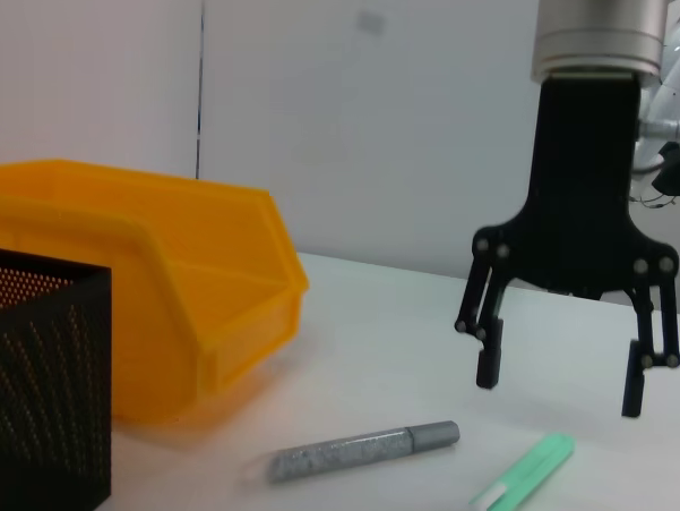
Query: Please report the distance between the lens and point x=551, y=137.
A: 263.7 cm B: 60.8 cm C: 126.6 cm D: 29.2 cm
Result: D: 29.2 cm
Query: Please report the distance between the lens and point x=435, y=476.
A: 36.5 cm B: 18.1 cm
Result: A: 36.5 cm
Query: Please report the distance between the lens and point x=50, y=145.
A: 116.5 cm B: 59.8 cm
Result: B: 59.8 cm
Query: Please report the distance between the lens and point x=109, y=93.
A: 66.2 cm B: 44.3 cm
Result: A: 66.2 cm
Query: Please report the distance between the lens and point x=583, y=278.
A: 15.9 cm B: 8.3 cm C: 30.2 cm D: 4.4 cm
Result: C: 30.2 cm
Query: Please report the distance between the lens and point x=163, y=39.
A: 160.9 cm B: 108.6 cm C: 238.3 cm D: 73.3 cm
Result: D: 73.3 cm
